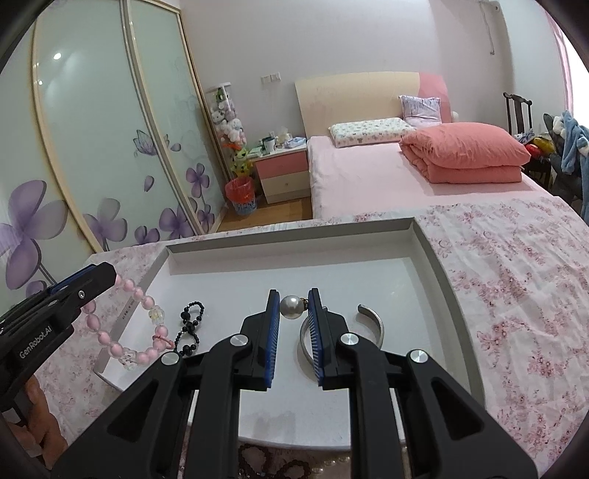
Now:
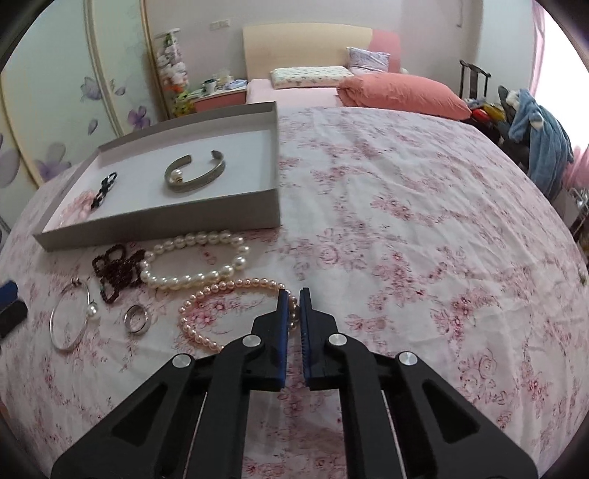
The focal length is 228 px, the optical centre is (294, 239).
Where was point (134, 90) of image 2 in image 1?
[190, 146]
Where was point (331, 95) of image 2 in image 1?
[395, 152]
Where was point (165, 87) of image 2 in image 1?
[222, 144]
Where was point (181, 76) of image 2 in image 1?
[238, 133]
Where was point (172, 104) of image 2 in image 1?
[230, 162]
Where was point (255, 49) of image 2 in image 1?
[310, 103]
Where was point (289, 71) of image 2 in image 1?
[347, 127]
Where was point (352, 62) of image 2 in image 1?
[406, 112]
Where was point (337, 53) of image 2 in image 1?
[390, 103]
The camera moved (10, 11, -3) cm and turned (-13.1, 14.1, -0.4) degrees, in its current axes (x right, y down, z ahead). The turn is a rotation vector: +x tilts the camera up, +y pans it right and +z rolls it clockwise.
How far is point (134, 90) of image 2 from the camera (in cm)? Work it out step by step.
Match in image 1: (190, 146)
Lens distortion: too large to triangulate
Estimated depth ≈ 117.6 cm
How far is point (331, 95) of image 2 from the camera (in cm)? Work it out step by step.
Match in image 1: (395, 152)
Lens distortion: too large to triangulate
Estimated depth ≈ 129.5 cm
